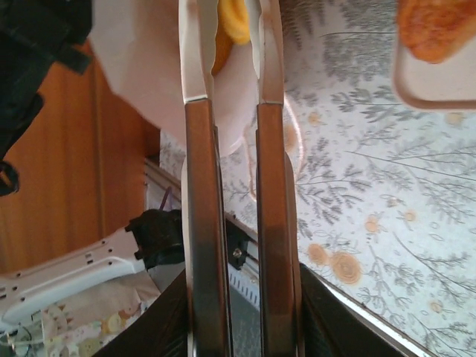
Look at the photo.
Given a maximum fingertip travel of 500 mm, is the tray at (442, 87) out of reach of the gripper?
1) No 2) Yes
1
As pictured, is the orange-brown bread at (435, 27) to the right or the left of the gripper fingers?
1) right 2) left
1
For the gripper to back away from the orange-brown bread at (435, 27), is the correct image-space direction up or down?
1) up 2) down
2
